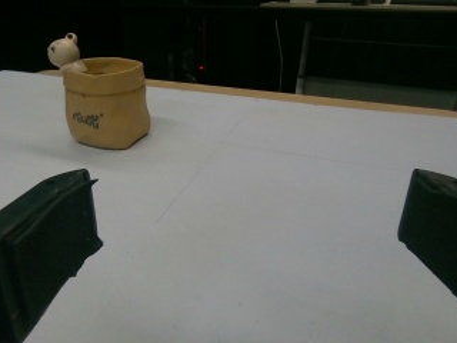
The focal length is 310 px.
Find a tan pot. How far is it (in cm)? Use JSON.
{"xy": [106, 107], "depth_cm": 29.4}
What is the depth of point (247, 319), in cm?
15.9
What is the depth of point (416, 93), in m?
1.511
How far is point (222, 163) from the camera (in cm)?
29.0
